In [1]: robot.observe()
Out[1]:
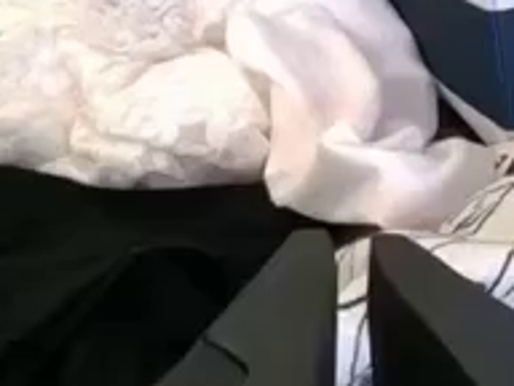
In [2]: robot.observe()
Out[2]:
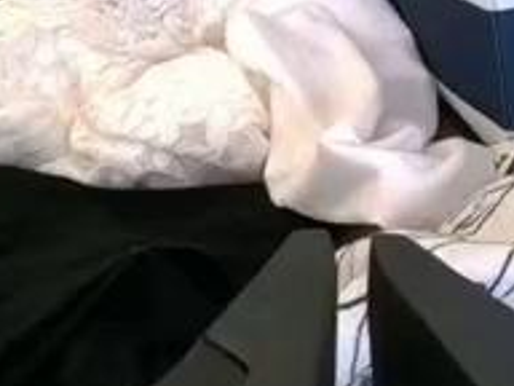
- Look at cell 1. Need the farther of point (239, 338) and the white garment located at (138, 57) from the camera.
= white garment located at (138, 57)
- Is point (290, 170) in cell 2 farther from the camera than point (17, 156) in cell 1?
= no
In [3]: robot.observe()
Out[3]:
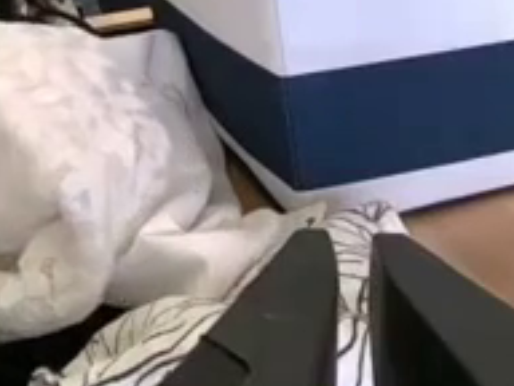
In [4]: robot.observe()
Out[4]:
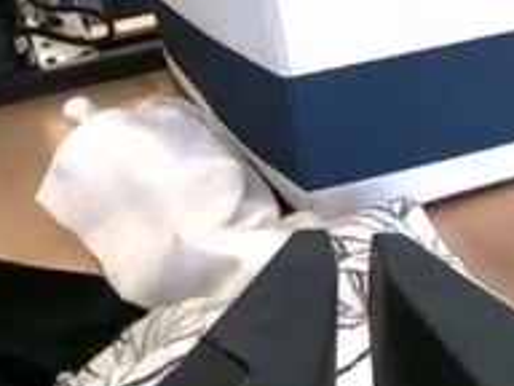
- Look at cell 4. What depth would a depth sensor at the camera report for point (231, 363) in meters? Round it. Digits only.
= 0.07
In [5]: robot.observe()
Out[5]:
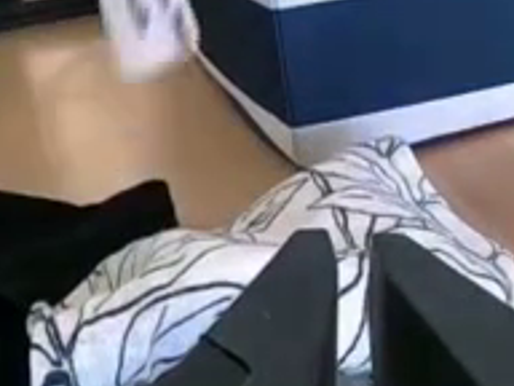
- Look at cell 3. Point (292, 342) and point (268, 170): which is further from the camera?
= point (268, 170)
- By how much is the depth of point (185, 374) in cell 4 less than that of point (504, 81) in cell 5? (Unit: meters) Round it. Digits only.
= 0.41
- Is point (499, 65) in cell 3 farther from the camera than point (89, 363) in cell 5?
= yes
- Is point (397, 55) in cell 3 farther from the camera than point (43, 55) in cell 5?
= no
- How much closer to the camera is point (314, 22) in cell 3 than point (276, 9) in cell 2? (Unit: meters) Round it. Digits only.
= 0.10
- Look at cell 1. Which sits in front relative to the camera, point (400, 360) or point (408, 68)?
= point (400, 360)
